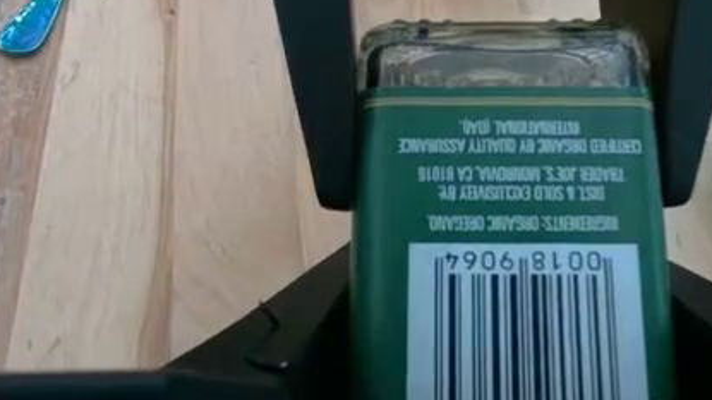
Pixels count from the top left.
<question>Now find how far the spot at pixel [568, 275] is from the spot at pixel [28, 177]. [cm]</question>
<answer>About 21.7 centimeters.</answer>
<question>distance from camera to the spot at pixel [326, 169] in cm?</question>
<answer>About 7.6 centimeters.</answer>
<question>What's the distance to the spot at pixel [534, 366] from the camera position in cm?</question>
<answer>About 6.4 centimeters.</answer>
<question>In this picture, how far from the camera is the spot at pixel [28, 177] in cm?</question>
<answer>About 22.4 centimeters.</answer>
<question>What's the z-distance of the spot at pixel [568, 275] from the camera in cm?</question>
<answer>About 6.5 centimeters.</answer>
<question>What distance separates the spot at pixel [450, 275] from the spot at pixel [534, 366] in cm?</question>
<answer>About 1.4 centimeters.</answer>
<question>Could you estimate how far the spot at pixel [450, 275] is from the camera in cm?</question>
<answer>About 6.8 centimeters.</answer>
